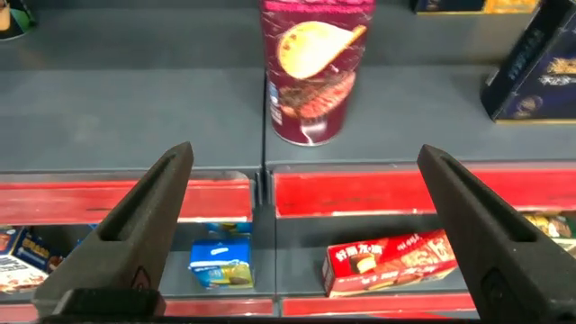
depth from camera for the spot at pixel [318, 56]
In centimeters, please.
18.3 cm.
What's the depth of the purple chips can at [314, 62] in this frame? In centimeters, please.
18.6 cm.
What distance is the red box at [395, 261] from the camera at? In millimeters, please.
464 mm.
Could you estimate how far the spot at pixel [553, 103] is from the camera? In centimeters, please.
23.6 cm.
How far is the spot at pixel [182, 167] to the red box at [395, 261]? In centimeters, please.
43.9 cm.
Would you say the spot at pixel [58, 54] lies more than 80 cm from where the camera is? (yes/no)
No.
